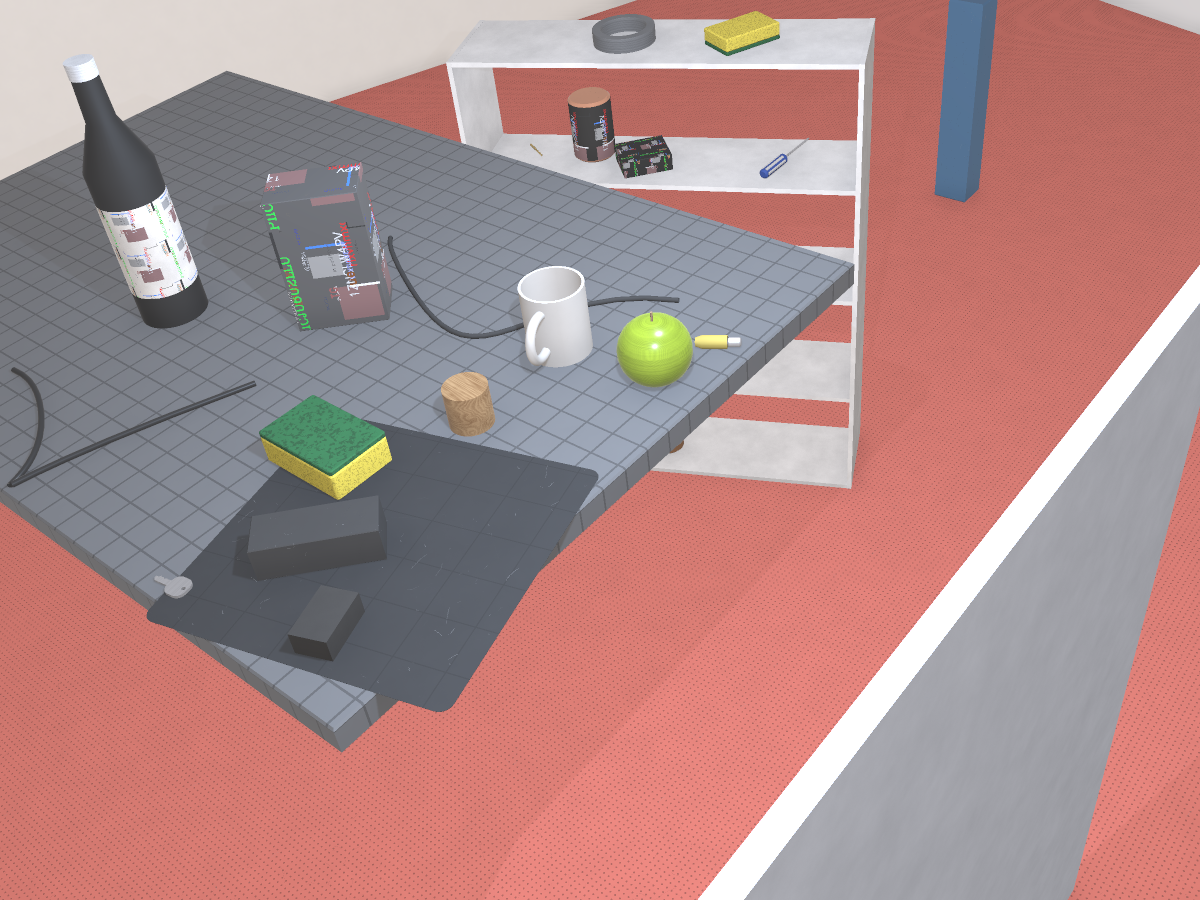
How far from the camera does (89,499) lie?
3.923ft

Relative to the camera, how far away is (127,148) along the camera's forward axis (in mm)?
1295

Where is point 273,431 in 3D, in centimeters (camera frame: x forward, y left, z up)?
(118.6, 31.1, 1.8)

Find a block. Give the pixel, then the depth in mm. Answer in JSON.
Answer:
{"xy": [326, 623], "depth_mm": 1006}

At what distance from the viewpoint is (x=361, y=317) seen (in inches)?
54.08

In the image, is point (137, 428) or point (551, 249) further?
point (551, 249)

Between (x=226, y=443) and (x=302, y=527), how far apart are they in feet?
0.693

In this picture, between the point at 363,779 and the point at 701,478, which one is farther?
the point at 701,478

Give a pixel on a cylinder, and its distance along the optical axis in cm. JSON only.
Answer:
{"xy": [468, 404], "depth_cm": 118.2}

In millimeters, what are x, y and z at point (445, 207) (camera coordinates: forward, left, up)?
(1560, 193, 303)

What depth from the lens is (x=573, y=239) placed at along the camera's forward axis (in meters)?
1.468

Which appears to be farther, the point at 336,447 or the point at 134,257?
the point at 134,257

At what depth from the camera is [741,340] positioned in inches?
49.93

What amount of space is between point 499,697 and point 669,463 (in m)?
0.647

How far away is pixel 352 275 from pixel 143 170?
240mm

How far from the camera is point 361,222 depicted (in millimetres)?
1299

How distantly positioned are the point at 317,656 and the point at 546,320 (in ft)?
1.362

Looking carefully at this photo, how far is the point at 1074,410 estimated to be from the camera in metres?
2.547

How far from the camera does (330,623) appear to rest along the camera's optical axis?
3.300ft
